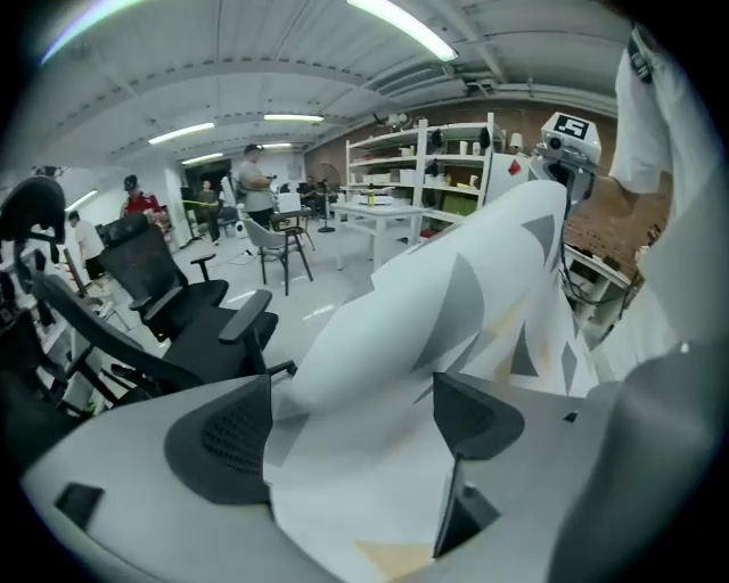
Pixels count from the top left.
Comparing point 312,320 and point 357,180, the more distant object is point 357,180.
A string stretched from point 245,199 to point 239,198 would measure 0.10 m.
Measured from the camera, the closer of point 245,199 and point 484,155 is point 484,155.
Point 260,232 and point 312,320 are 0.85 m apart.
